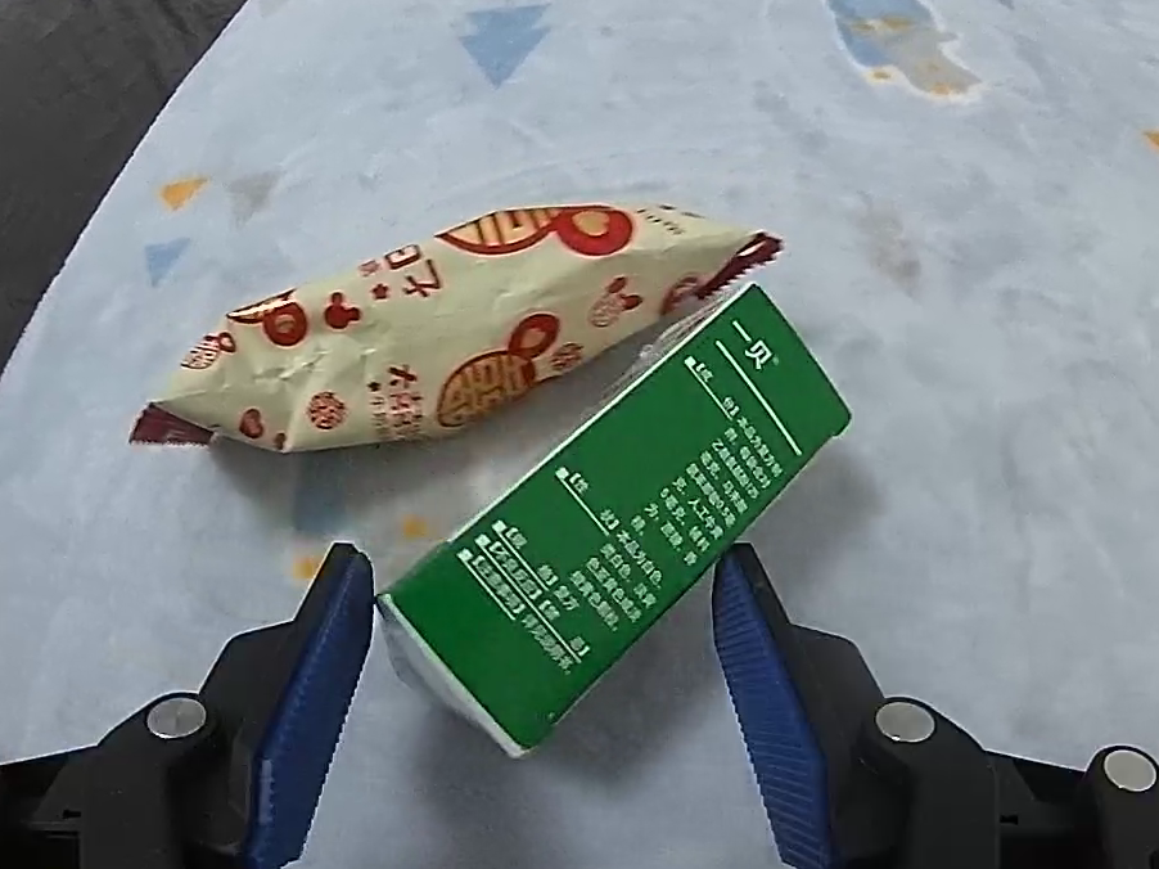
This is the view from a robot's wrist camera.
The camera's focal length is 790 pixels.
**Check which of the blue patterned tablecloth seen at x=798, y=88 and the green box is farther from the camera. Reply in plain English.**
I think the blue patterned tablecloth.

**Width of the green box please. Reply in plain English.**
29 millimeters or so.

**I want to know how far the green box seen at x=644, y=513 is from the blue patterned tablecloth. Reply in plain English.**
roughly 178 millimeters

